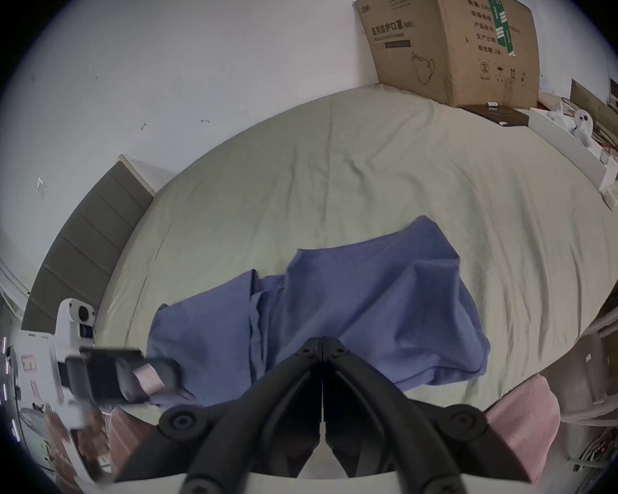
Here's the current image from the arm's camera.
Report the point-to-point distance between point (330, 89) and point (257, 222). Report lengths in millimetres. 933 millimeters
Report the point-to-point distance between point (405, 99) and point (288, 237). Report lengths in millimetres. 642 millimeters
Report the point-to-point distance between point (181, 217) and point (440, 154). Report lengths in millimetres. 649 millimeters
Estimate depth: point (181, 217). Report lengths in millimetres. 511 millimeters
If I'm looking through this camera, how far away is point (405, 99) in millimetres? 505 millimeters
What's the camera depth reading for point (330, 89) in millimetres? 822 millimeters
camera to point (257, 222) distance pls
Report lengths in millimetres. 331 millimeters
